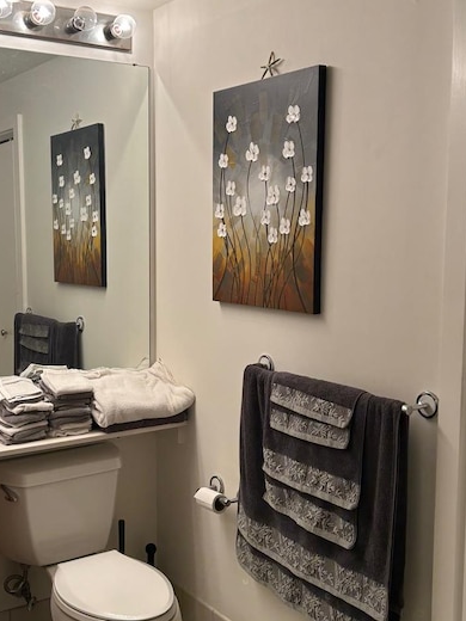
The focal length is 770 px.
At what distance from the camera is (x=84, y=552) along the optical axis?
8.44 feet

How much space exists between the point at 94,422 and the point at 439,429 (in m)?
1.19

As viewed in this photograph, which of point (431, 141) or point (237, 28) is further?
point (237, 28)

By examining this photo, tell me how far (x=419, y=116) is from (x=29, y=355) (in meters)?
1.52

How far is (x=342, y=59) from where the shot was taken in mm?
2050

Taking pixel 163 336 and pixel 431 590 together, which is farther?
pixel 163 336

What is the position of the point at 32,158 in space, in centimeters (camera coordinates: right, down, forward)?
(-70, -53, 262)

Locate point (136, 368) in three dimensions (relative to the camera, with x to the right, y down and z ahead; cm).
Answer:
(-36, 22, 287)

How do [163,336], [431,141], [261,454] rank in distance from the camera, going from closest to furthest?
[431,141] < [261,454] < [163,336]

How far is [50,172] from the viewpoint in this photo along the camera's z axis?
8.79 ft

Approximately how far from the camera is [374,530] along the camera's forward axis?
194cm

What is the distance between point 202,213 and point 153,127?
1.48 ft

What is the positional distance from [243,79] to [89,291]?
936 millimetres

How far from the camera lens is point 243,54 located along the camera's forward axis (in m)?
2.37

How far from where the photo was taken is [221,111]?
2425 mm

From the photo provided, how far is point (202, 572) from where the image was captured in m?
2.77

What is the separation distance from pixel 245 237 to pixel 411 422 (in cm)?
78

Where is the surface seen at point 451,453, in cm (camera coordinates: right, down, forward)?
(50, 33, 182)

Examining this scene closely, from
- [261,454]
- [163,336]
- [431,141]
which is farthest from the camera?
[163,336]

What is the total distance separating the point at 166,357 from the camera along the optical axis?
2857mm

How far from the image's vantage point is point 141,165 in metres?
2.82

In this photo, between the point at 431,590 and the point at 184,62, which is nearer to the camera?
the point at 431,590

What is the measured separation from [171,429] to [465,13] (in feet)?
5.60
